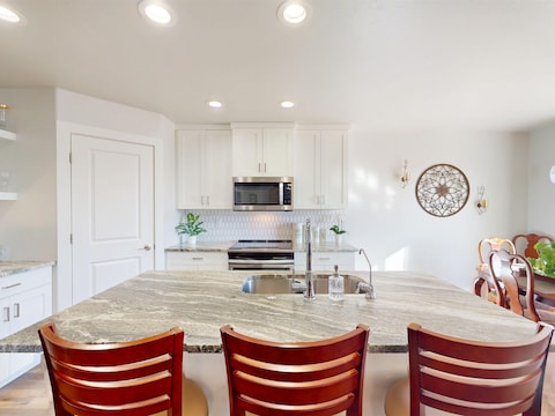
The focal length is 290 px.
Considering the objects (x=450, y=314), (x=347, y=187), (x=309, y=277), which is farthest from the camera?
(x=347, y=187)

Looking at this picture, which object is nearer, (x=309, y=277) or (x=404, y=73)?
(x=309, y=277)

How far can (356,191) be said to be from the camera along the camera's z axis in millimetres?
4104

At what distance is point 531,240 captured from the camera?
12.5 feet

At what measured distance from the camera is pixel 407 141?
4070 mm

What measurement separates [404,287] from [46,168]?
302 centimetres

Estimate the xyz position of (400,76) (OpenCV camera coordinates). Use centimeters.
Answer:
(98, -104, 228)

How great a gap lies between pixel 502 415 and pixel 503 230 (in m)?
4.10

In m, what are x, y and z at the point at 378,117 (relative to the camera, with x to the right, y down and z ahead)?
(1.20, -1.07, 3.38)

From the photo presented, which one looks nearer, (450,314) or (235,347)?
(235,347)

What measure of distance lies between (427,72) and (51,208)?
3.33 m

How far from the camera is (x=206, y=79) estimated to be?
237 cm

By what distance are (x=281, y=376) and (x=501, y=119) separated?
4.08 m

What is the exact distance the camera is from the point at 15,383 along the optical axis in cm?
229

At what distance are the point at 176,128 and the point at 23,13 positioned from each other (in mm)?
2154

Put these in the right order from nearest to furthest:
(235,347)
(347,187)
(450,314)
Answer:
(235,347), (450,314), (347,187)

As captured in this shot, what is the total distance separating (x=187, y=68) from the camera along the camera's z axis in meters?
2.18

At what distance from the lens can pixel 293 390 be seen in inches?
32.4

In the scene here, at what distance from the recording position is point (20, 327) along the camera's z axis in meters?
2.26

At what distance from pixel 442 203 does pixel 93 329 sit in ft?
14.0

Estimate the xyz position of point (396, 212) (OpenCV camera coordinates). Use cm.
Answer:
(170, 6, 409)

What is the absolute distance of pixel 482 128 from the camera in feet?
12.7

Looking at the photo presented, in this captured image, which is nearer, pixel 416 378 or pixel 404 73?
pixel 416 378
